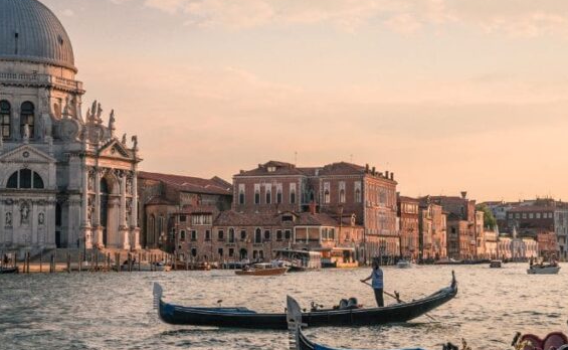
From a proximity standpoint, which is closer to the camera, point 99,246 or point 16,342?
point 16,342

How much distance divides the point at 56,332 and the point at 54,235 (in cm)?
5142

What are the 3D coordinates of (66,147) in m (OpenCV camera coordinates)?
(-15.11, -1.92, 76.25)

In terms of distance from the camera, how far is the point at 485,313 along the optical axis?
3032cm

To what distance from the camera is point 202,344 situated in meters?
21.4

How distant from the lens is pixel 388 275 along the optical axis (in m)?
69.4

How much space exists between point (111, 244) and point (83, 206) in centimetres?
468

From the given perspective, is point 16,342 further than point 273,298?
No

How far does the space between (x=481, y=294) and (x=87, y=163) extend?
3925cm

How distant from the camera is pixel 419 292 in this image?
44.6 meters

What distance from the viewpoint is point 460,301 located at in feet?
120

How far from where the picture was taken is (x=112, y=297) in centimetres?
3741

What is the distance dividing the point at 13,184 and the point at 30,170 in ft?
4.93

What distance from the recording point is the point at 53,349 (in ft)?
66.3

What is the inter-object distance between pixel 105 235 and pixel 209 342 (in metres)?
57.5

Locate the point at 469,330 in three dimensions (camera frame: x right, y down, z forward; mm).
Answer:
(4084, 3411, 24247)

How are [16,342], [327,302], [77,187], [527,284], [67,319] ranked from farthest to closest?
[77,187]
[527,284]
[327,302]
[67,319]
[16,342]

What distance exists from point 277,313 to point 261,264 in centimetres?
4260

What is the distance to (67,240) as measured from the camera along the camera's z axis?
246 ft

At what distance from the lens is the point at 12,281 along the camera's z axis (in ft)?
166

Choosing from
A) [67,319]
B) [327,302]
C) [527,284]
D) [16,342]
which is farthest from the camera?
[527,284]

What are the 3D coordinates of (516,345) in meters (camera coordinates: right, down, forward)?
(3.33, 2.44, 15.85)

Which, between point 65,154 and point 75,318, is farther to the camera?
point 65,154
